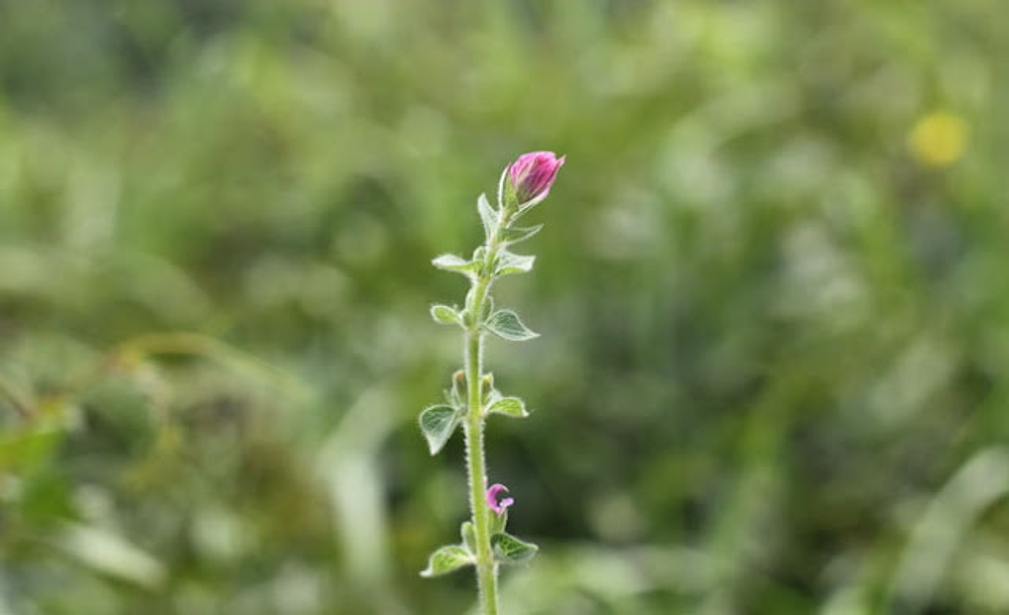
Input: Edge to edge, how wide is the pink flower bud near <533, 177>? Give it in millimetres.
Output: approx. 11 mm
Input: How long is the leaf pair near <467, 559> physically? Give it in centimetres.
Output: approx. 2.7 cm
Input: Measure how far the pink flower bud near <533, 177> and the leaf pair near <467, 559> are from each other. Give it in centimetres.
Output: approx. 9.7 cm
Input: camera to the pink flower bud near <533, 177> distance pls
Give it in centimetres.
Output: approx. 46.9 cm
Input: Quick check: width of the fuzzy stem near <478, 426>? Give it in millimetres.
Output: approx. 4 mm
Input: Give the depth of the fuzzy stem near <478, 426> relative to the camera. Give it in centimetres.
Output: approx. 47.9 cm
